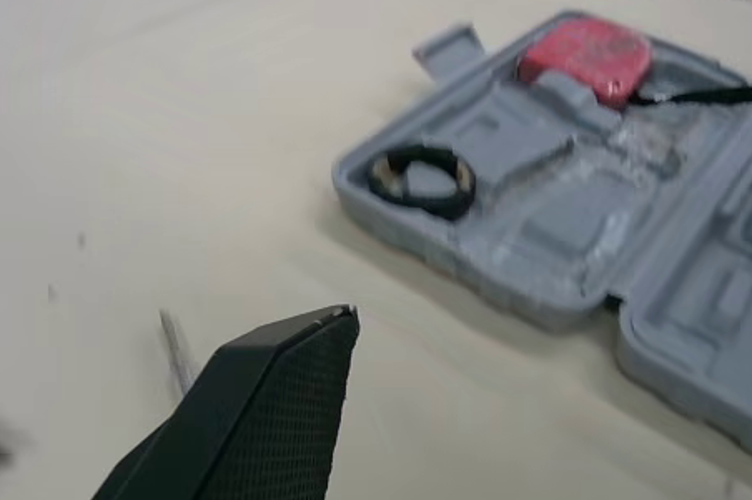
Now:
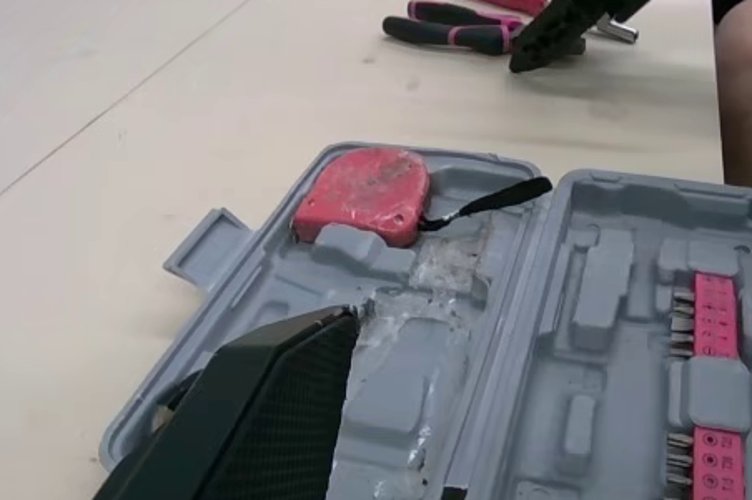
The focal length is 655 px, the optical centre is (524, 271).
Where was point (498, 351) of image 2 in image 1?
[678, 213]
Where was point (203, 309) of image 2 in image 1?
[432, 100]
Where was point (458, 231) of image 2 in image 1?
[660, 117]
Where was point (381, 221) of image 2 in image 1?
[599, 82]
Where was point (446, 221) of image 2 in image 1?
[656, 102]
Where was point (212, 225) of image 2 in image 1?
[457, 34]
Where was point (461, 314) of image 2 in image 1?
[648, 180]
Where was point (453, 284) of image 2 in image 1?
[648, 154]
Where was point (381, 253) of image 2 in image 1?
[591, 107]
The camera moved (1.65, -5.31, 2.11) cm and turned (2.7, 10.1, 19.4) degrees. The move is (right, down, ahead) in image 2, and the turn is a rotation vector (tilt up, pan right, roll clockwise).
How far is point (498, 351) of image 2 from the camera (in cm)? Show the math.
Same point in image 1: (678, 213)
Lens distortion: small
Without the rotation = (678, 213) rotated by (-2.7, -10.1, -19.4) degrees = (540, 217)
Shift in y = 217 - 351 = -134 px
Pixels from centre = 217 - 271 = -54 px
Depth = (focal length * move down - pixels from centre * move ahead) / shift = (655 * (-5.31) - (-54) * 2.11) / (-134) = (-3478.05 - (-113.94)) / (-134) = -3364.11 / (-134) = 25.1 cm
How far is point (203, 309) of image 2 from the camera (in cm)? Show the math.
Same point in image 1: (432, 100)
Lens distortion: small
Without the rotation = (432, 100) rotated by (-2.7, -10.1, -19.4) degrees = (264, 186)
Shift in y = 186 - 309 = -123 px
Pixels from centre = 186 - 271 = -85 px
Depth = (focal length * move down - pixels from centre * move ahead) / shift = (655 * (-5.31) - (-85) * 2.11) / (-123) = (-3478.05 - (-179.35)) / (-123) = -3298.7 / (-123) = 26.8 cm
